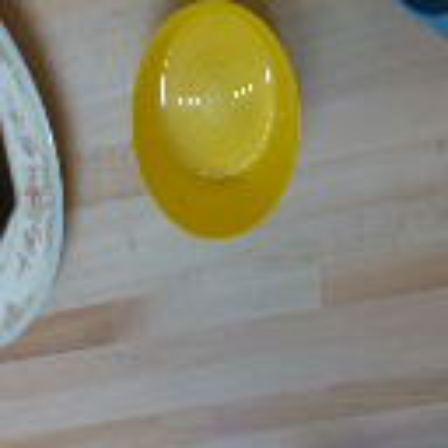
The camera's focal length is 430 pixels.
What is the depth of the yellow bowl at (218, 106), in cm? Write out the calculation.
Actual span ≈ 12.2 cm
Edge pixels: (134, 120), (299, 120)
Span in pixels = 299 − 134 = 165 px
Distance = focal length × actual span ÷ span in pixels = 430 × 12.2 ÷ 165 = 31.8 cm
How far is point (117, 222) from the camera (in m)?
0.377
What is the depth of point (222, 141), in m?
0.350
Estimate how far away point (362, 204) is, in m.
0.367
